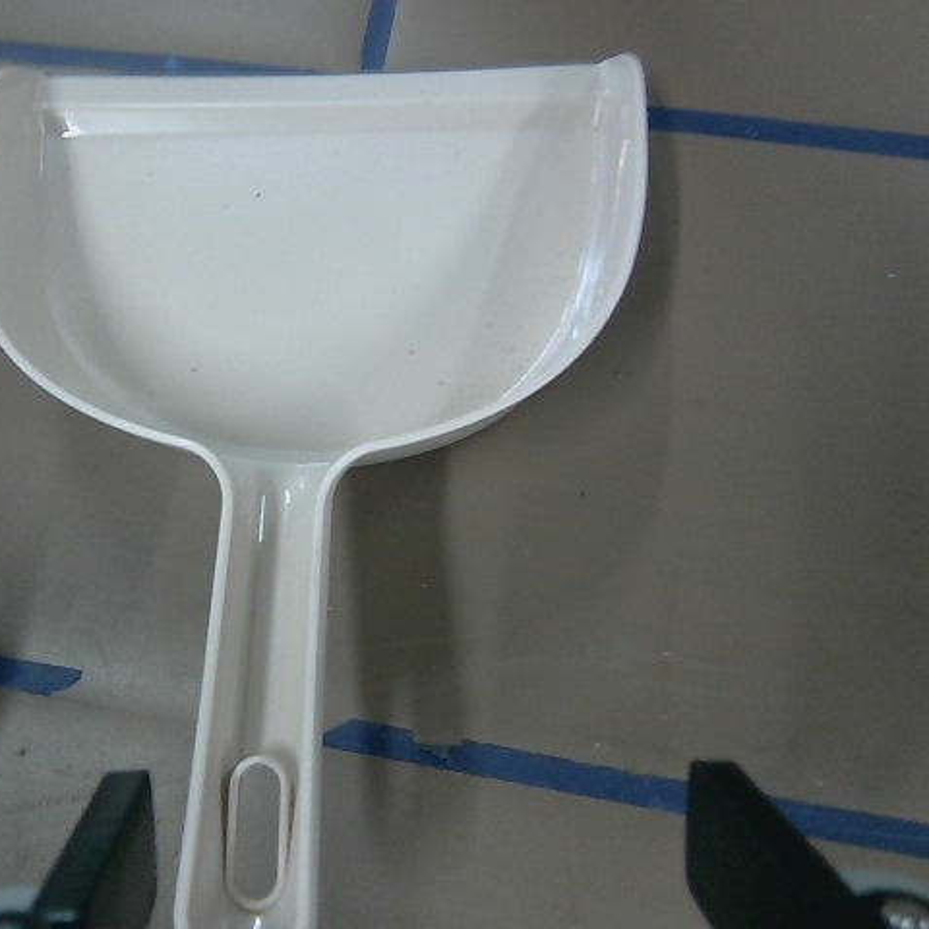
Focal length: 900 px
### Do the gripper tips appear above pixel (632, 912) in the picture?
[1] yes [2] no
1

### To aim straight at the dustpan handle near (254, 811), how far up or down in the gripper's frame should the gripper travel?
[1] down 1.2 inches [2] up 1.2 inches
1

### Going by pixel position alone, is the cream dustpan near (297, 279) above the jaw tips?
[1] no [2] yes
2

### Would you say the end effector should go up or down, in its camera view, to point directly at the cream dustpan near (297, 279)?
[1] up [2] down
1

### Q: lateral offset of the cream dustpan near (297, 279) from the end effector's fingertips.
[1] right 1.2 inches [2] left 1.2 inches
2

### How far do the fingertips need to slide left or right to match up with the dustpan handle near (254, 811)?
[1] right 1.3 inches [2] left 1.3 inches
2

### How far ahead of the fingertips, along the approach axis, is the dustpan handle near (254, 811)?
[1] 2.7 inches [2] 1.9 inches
2

